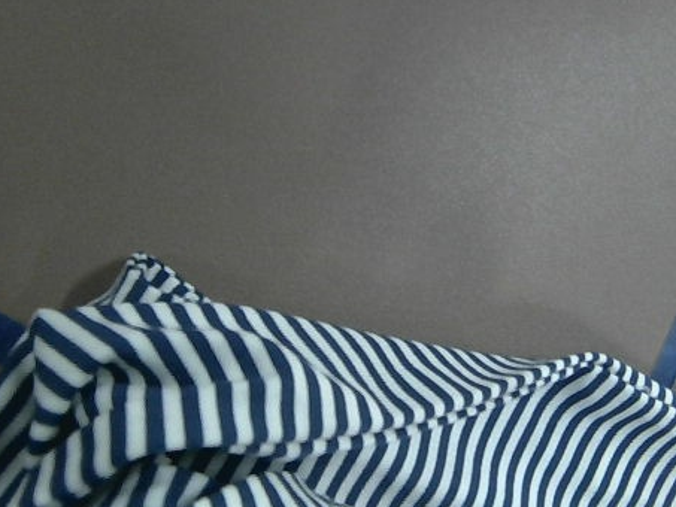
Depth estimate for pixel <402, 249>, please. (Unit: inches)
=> ~7.8 inches
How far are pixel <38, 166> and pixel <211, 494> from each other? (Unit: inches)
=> ~3.5 inches
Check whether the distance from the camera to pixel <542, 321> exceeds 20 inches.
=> nope
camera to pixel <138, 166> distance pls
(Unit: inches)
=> ~7.1 inches
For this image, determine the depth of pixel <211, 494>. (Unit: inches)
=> ~6.0 inches
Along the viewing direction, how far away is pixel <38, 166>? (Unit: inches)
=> ~6.9 inches
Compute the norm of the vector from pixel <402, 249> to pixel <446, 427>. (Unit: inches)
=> ~2.0 inches
